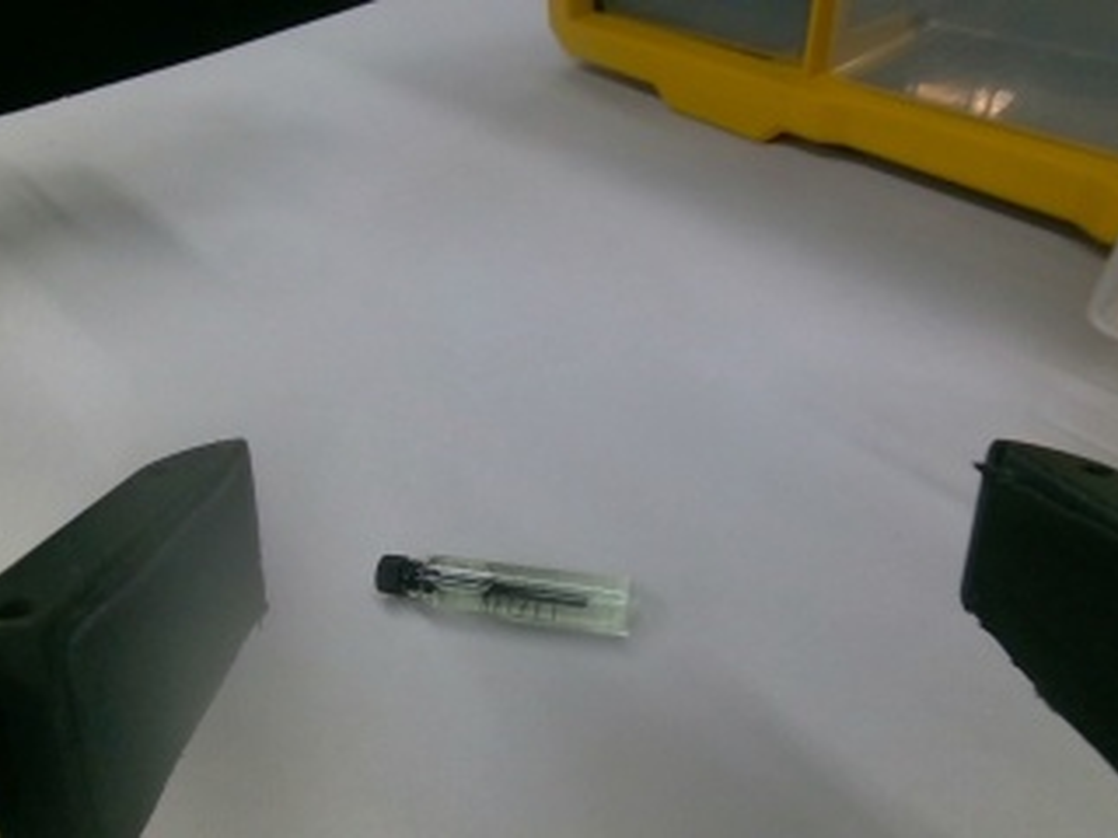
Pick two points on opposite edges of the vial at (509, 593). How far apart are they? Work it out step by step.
Physical size ≈ 5.3 cm
Opposite edges: (375, 577), (631, 608)
Apparent size = √((631 − 375)² + (608 − 577)²) = 258 px
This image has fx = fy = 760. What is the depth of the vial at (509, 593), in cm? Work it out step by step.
Depth = focal length × physical size / apparent size = 760 × 5.3 / 258 = 15.6 cm
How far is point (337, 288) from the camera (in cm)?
24.2
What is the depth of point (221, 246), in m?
0.269
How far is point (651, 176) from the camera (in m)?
0.273
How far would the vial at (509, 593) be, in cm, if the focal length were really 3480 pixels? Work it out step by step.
Depth = focal length × physical size / apparent size = 3480 × 5.3 / 258 = 71.5 cm
